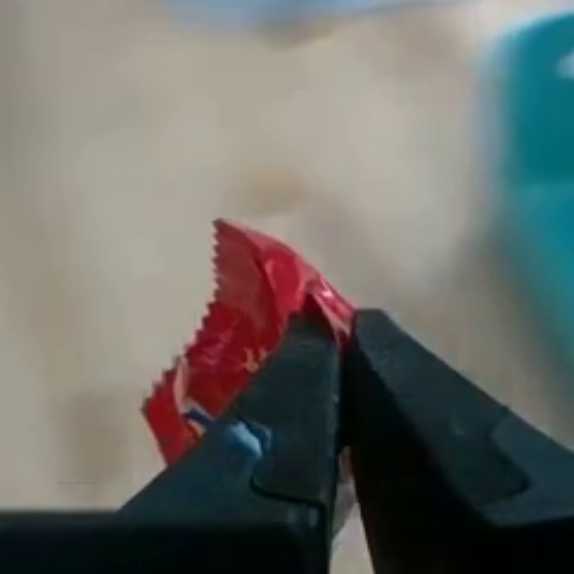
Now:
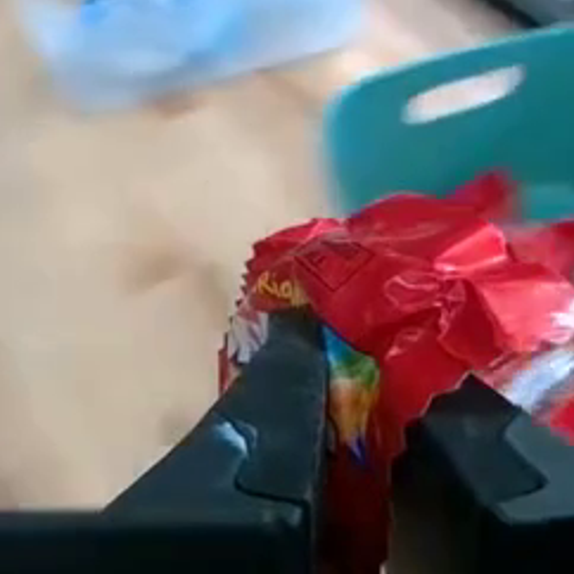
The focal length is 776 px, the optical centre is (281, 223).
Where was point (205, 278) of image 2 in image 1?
[322, 219]
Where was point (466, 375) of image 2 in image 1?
on the gripper
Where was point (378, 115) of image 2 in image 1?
[547, 61]
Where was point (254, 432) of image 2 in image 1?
on the gripper
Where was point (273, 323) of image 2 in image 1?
on the gripper
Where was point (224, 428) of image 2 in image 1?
on the gripper
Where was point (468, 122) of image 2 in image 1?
out of view
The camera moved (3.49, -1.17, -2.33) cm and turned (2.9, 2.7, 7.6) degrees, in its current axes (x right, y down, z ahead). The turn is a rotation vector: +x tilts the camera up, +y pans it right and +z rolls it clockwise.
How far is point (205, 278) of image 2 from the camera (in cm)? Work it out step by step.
Match in image 1: (322, 219)
Lens distortion: small
With the camera's turn undone = (322, 219) rotated by (-2.9, -2.7, -7.6) degrees = (287, 255)
Shift in x = 287 - 205 = 82 px
Pixels from centre = 287 - 281 = 6 px
Depth = (focal length * move right - pixels from centre * move ahead) / shift = (776 * 3.49 - 6 * (-2.33)) / 82 = (2708.24 - (-13.98)) / 82 = 2722.22 / 82 = 33.2 cm
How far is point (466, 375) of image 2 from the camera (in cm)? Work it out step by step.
Match in image 1: it moves with the camera, so can't triangulate
Depth: about 8.5 cm
